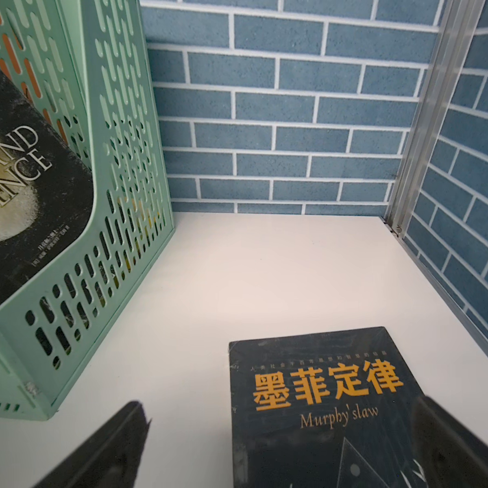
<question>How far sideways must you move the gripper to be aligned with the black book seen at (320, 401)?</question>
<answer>3.6 cm right</answer>
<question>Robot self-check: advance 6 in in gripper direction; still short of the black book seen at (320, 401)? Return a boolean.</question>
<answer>False</answer>
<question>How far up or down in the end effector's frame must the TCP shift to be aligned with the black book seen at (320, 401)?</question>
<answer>9.7 cm down</answer>
